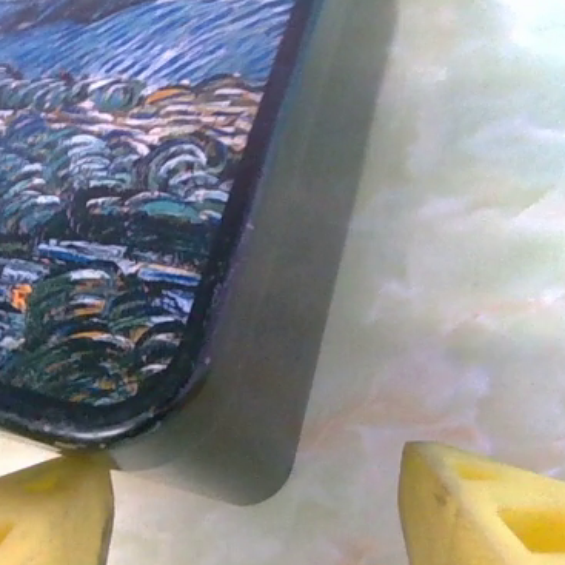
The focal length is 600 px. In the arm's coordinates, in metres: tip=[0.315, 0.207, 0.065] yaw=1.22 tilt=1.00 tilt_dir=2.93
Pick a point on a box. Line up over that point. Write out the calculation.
Box: at (23, 148)
Going straight down, the gripper lands at: (255, 475)
Offset right in the image ~ -0.028 m
Offset up in the image ~ 0.045 m
Image right, in the arm's axes = (cos(yaw), sin(yaw)) = (cos(1.22), sin(1.22)) = (0.344, 0.939)
Image up, in the arm's axes = (-sin(yaw), cos(yaw)) = (-0.939, 0.344)
Move = offset right * image right + offset up * image up = -0.028 * (0.344, 0.939) + 0.045 * (-0.939, 0.344) = (-0.052, -0.011) m
Goal = tip + move = (0.315, 0.207) + (-0.052, -0.011) = (0.263, 0.196) m
Distance to move = sqrt((-0.052)**2 + (-0.011)**2) = 0.053 m
Lined up to begin with (within 0.02 m)? 0.053 >= 0.02, so no
